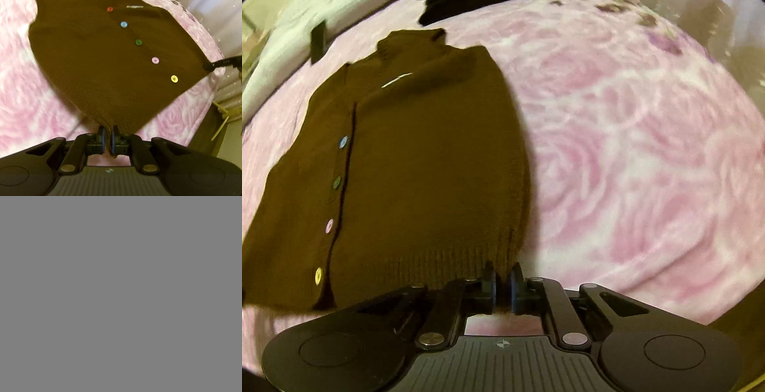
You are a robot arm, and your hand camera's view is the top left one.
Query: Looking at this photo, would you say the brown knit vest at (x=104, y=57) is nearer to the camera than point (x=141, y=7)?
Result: yes
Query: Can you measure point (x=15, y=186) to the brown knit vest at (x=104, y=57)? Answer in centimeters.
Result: roughly 27.2 centimeters
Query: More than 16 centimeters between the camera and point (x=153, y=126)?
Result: yes
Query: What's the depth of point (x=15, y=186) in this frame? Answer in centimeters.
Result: roughly 4.0 centimeters
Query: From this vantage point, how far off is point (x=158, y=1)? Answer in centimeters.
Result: roughly 51.7 centimeters
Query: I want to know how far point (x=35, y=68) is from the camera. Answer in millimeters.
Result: roughly 230 millimeters
